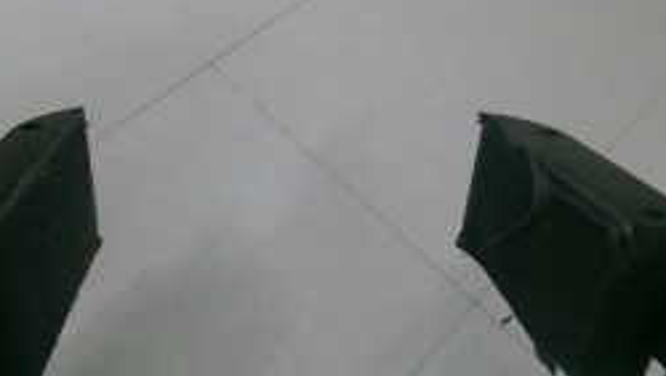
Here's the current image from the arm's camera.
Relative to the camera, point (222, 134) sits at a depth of 149 millimeters.
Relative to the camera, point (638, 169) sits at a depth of 170 millimeters.
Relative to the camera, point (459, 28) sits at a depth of 183 millimeters.
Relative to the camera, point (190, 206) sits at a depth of 137 millimeters.
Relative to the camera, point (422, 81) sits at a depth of 170 millimeters.
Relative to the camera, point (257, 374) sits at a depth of 122 millimeters.
